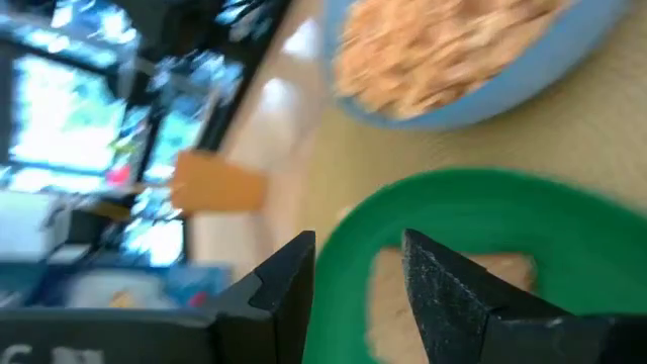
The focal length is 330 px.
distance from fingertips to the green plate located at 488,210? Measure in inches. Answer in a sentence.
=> From the end effector fingertips to the green plate located at 488,210 it is 3.8in.
